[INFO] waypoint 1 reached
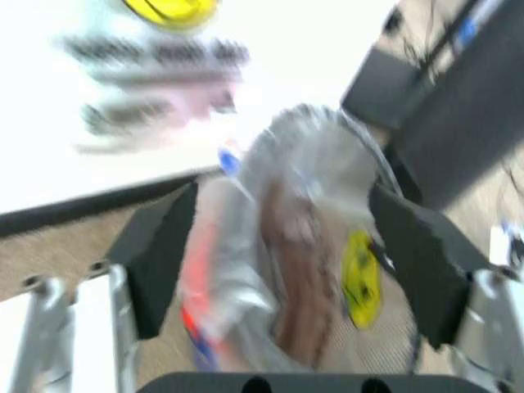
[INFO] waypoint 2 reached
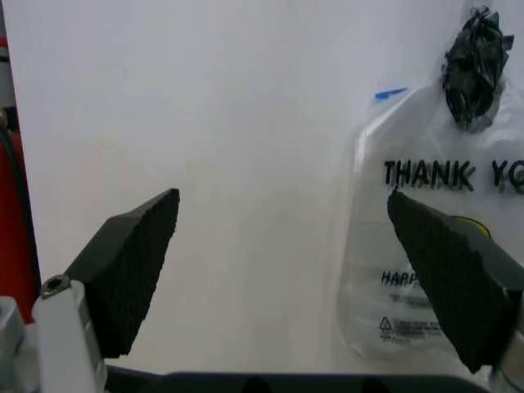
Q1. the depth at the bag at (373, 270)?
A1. about 463 millimetres

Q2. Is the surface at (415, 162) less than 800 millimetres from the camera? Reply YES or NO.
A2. YES

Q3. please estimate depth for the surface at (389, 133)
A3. about 419 millimetres

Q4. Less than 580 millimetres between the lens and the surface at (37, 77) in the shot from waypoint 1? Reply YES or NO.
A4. YES

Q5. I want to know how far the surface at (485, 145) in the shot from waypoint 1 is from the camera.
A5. about 611 millimetres

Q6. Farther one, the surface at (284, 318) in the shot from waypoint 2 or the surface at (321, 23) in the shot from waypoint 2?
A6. the surface at (284, 318) in the shot from waypoint 2

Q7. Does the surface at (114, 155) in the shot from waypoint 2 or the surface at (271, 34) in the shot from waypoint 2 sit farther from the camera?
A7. the surface at (114, 155) in the shot from waypoint 2

